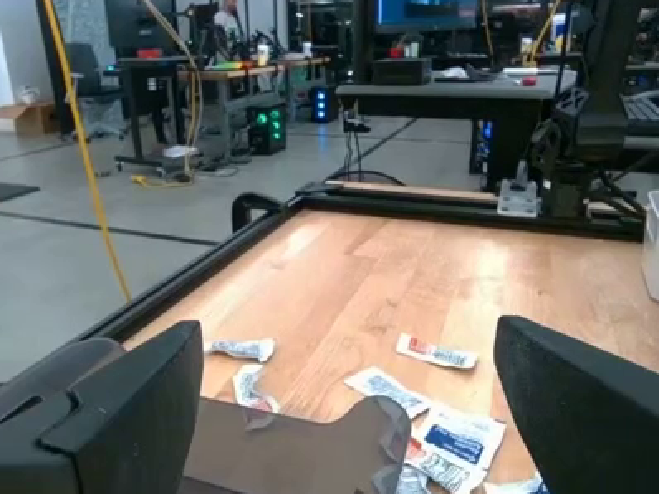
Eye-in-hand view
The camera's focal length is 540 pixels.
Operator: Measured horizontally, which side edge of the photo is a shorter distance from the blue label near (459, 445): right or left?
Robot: right
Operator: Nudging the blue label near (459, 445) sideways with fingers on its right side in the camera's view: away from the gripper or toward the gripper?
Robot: toward the gripper
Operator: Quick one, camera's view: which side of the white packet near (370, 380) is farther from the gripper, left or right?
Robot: right
